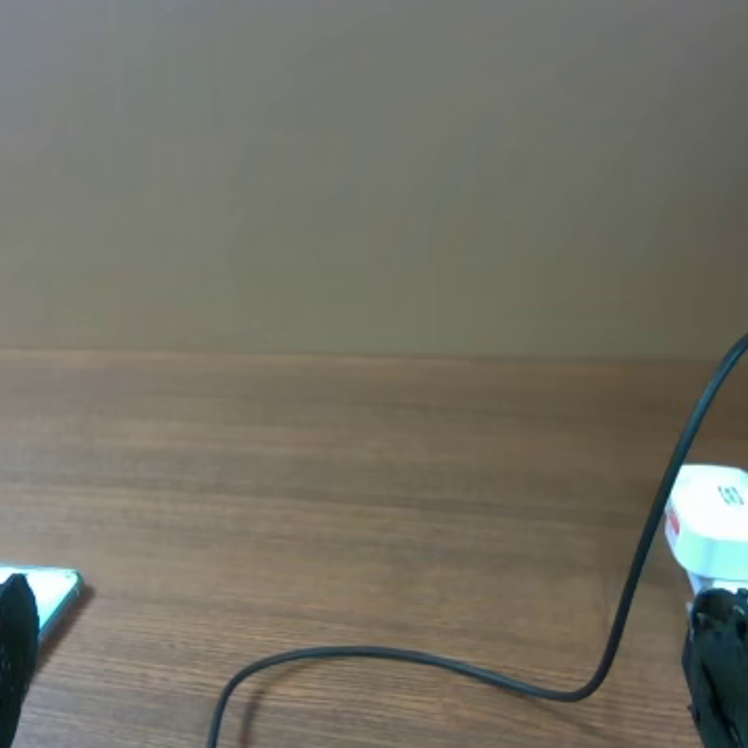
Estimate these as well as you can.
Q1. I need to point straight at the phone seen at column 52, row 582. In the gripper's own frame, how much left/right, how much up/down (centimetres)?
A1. It's 17.1 cm to the left and 18.6 cm down in the gripper's frame.

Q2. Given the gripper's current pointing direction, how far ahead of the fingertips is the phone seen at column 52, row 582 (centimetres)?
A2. 21.3 cm in the pointing direction.

